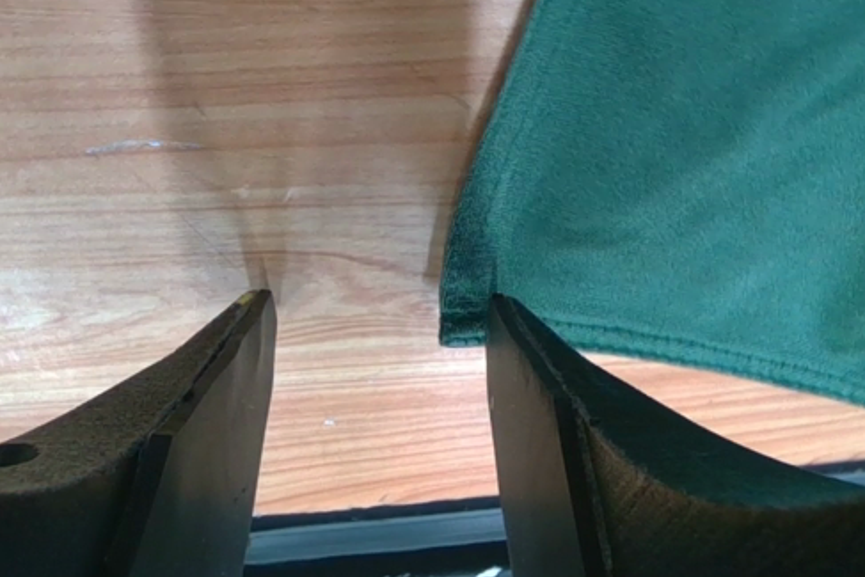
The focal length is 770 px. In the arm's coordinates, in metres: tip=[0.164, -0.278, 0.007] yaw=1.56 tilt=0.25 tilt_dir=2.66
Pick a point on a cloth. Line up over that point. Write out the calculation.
Cloth: at (796, 196)
Spot straight below the gripper: (376, 284)
Gap right in the picture ≈ 0.083 m
Gap up in the picture ≈ 0.019 m
Picture right, in the arm's axes = (cos(yaw), sin(yaw)) = (cos(1.56), sin(1.56)) = (0.011, 1.000)
Picture up, in the arm's axes = (-sin(yaw), cos(yaw)) = (-1.000, 0.011)
Move = gap right * picture right + gap up * picture up = 0.083 * (0.011, 1.000) + 0.019 * (-1.000, 0.011) = (-0.018, 0.083) m
Goal = tip + move = (0.164, -0.278) + (-0.018, 0.083) = (0.146, -0.195) m
Distance to move = sqrt((-0.018)^2 + 0.083^2) = 0.085 m
Lined up to begin with (within 0.02 m)? 0.085 >= 0.02, so no
